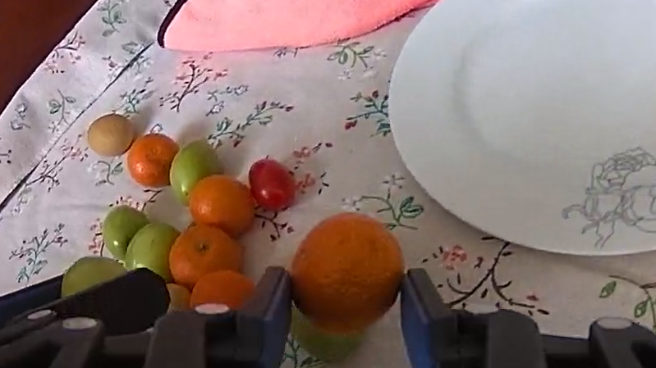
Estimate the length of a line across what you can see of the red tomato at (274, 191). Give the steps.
Real span ≈ 2.7 cm
Opposite edges: (258, 161), (284, 209)
Span in the image = √((284 - 258)² + (209 - 161)²) = 55 px
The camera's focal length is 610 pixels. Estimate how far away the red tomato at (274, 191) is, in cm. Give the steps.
Distance = focal length · real span / span in the image = 610 · 2.7 / 55 = 29.9 cm
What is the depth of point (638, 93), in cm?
25.2
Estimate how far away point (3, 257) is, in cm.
36.6
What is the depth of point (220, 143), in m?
0.35
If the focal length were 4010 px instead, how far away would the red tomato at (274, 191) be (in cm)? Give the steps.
Distance = focal length · real span / span in the image = 4010 · 2.7 / 55 = 196.9 cm
